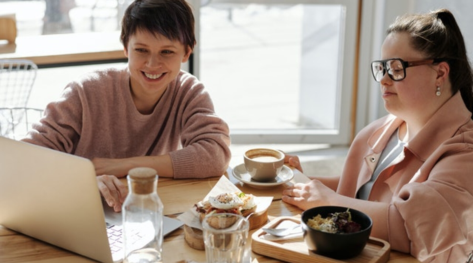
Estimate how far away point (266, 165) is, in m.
1.66
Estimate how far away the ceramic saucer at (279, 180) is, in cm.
170.2
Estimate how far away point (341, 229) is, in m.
1.20
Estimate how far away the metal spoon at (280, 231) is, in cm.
132.2
